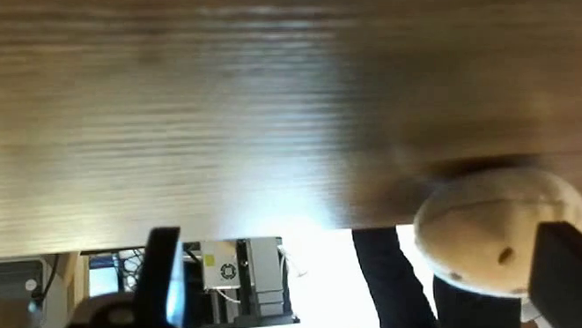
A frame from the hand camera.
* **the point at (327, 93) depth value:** 13.0 centimeters.
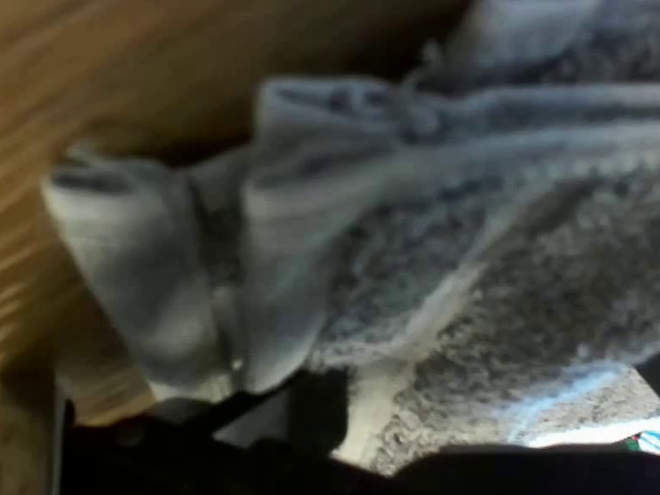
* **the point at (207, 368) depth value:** 11.6 centimeters.
